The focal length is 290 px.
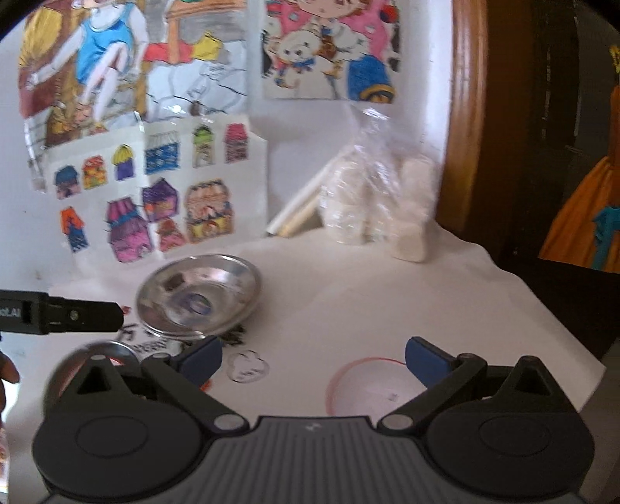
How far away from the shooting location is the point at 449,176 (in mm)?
512

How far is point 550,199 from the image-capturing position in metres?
0.535

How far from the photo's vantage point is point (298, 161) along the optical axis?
0.471m

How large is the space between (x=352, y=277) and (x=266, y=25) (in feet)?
1.375

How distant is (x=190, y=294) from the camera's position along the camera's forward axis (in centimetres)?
36.4

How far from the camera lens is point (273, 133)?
1.399 feet

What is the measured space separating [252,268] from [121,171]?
0.856 feet

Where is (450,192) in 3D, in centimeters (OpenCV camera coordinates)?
(27.7, -15.6, 52.1)

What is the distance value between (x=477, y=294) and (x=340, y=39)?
0.473 metres

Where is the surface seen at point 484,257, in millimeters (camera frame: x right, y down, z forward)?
(306, -21, 450)

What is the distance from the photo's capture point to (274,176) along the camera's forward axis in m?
0.468

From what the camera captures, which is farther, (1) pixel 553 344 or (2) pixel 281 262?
(2) pixel 281 262

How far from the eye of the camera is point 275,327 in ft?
1.097

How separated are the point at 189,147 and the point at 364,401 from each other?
41.5 cm

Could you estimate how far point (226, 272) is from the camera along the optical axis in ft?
1.271

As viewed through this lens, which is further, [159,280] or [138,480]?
[159,280]

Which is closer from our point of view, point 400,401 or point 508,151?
point 400,401

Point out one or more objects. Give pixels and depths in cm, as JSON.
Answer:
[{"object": "steel bowl", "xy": [112, 353], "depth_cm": 22.9}]
